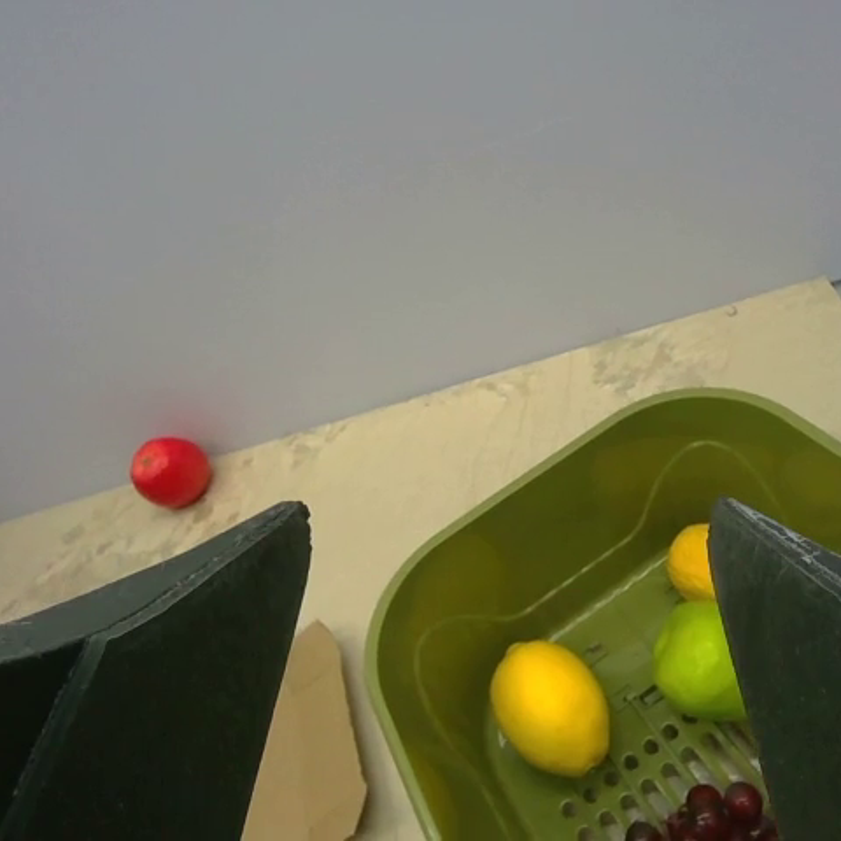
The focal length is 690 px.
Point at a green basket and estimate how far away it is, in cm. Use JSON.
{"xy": [558, 559], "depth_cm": 46.3}
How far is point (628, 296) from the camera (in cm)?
69.6
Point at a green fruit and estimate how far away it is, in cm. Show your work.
Location: (694, 673)
Endpoints: (676, 606), (705, 717)
Size in the image = √((705 − 676)² + (717 − 606)²) = 115 px
Actual size ≈ 6.5 cm
Depth = focal length × actual size / size in the image = 690 × 6.5 / 115 = 39.0 cm
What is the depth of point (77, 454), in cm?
79.5
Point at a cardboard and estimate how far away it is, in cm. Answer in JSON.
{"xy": [309, 798], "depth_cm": 50.0}
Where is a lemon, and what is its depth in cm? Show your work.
Location: (545, 696)
Endpoints: (510, 649), (592, 767)
Size in the image = √((592 − 510)² + (767 − 649)²) = 144 px
Actual size ≈ 8.3 cm
Depth = focal length × actual size / size in the image = 690 × 8.3 / 144 = 39.8 cm
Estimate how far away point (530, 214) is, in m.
0.626
